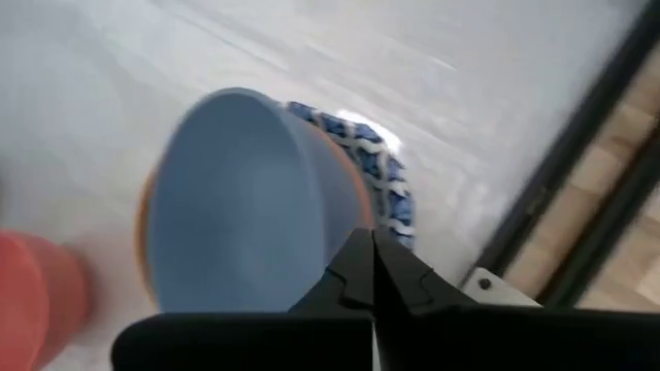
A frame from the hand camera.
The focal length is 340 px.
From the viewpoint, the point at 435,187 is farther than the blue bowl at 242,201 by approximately 78 mm.
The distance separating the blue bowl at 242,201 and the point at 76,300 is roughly 225 mm.
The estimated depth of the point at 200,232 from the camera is 207 mm.
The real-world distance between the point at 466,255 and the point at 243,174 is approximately 193 mm.
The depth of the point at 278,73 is 320 mm.
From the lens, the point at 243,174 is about 207 mm away.
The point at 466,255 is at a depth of 280 mm.
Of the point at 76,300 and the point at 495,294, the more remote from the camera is the point at 76,300.
